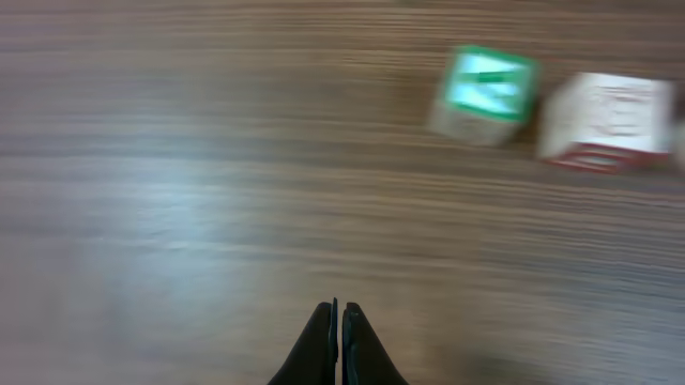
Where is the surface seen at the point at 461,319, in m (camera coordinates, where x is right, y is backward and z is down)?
(0.055, -0.156, 0.058)

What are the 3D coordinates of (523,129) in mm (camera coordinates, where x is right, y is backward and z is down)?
(91, -170, -31)

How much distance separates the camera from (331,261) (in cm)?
16.7

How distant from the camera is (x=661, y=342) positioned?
0.146 meters

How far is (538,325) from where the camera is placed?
0.152m

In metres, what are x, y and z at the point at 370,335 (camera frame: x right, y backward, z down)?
(0.007, -0.073, 0.030)

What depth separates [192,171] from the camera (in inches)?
7.26

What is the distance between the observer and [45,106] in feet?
0.664

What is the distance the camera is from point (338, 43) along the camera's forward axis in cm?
19.1

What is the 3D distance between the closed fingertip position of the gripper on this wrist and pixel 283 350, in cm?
8.1

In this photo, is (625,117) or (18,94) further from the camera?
(18,94)

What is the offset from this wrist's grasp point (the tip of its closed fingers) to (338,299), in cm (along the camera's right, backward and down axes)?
(0.0, -6.8, 1.6)

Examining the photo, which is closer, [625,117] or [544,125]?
[625,117]

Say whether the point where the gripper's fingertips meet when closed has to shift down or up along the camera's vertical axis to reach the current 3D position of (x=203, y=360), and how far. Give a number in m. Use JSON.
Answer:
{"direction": "down", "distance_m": 0.046}

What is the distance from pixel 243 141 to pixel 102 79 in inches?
3.88

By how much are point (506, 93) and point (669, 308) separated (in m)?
0.117

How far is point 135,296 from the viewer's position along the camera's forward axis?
17.4 centimetres

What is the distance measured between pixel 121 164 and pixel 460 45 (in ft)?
0.638

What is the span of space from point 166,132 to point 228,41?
63 mm

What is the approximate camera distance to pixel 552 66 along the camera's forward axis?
17.5 cm

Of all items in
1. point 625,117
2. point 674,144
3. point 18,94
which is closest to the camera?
point 625,117

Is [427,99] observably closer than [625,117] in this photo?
No

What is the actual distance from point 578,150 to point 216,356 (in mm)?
186

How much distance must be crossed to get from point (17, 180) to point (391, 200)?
0.685ft

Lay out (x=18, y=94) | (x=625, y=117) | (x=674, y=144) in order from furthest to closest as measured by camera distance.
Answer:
(x=18, y=94)
(x=674, y=144)
(x=625, y=117)

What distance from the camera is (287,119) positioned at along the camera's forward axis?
0.606 ft

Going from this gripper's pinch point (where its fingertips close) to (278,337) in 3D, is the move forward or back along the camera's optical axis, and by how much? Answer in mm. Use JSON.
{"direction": "forward", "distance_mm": 68}
